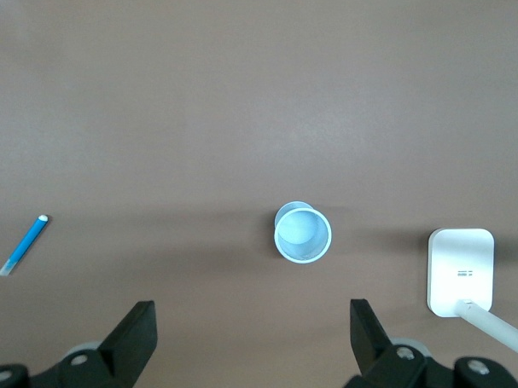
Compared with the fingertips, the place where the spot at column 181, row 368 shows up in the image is lower.
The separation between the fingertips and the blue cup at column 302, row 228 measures 17 in.
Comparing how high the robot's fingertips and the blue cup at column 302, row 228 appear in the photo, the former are lower.
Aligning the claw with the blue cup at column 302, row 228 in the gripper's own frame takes 3 in to the right and 3 in down.
